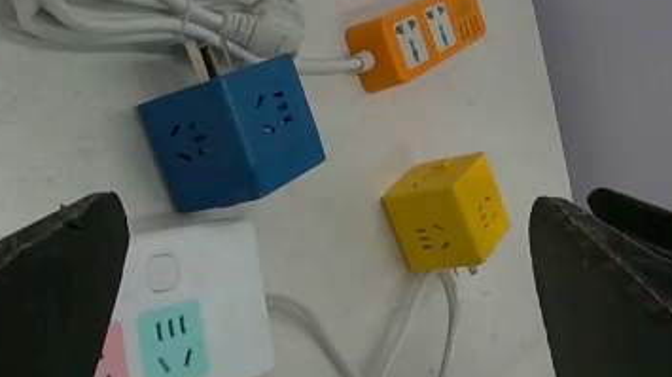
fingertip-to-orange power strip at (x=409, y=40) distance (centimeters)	38.8
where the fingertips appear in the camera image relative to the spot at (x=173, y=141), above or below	below
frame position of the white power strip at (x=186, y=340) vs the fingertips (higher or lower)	lower
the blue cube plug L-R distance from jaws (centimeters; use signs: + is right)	-4.9
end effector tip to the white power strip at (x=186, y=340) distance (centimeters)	20.4
